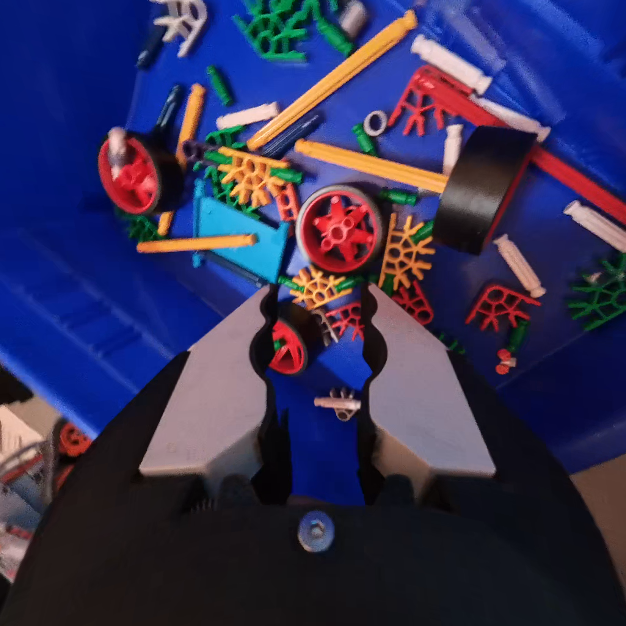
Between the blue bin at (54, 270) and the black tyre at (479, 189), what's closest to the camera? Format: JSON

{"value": "black tyre"}

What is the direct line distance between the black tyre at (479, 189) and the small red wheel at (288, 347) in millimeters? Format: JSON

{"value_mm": 129}

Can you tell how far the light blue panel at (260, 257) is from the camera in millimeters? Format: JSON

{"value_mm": 181}

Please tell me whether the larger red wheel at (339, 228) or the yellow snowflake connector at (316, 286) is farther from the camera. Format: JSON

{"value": "yellow snowflake connector"}

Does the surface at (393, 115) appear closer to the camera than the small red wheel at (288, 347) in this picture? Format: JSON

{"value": true}

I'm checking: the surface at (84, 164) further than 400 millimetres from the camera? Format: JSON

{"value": false}

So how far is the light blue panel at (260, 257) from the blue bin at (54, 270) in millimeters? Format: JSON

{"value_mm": 115}

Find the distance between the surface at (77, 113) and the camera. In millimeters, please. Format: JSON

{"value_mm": 162}

